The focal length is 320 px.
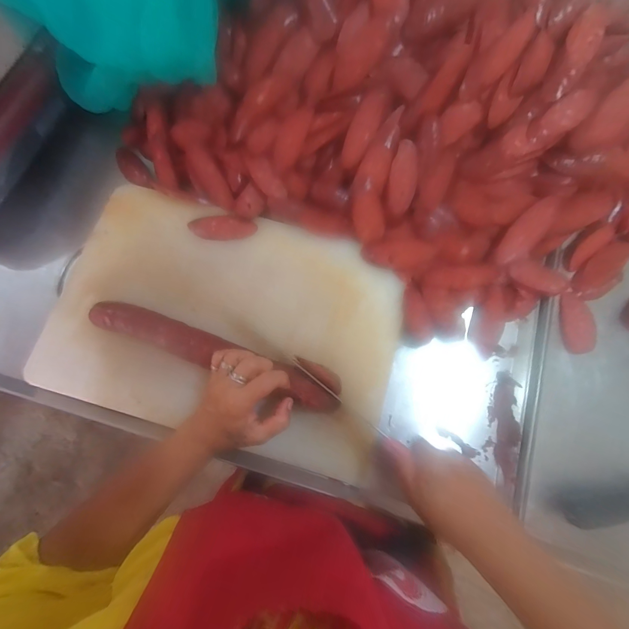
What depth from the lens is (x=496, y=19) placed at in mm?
350

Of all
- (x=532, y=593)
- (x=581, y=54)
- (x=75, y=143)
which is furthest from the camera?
(x=75, y=143)

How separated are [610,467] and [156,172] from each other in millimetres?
741

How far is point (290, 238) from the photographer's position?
17.43 inches

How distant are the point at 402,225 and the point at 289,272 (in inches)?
6.30

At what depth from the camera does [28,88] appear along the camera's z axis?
45.9 centimetres

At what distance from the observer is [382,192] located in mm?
412

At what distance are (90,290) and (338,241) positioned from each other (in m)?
0.340

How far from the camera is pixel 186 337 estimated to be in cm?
39.7

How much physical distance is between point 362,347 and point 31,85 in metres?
0.596

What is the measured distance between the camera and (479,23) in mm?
354

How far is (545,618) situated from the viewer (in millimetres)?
239

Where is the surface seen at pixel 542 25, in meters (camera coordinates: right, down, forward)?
(0.249, -0.315, 0.353)

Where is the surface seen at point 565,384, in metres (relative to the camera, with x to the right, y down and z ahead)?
(0.335, 0.093, 0.432)

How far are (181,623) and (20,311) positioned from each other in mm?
474

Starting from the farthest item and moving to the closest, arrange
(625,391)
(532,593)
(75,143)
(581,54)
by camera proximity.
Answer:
(75,143) > (625,391) > (581,54) > (532,593)

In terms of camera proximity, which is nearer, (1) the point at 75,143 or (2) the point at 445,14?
(2) the point at 445,14

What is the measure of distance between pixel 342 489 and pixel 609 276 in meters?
0.457

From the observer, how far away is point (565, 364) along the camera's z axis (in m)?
0.433

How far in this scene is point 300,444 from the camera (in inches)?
15.45

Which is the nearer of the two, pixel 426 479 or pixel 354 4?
pixel 426 479

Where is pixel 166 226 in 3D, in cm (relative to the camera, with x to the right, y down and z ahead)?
(-20.7, -12.3, 45.2)

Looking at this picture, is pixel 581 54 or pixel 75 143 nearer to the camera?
pixel 581 54
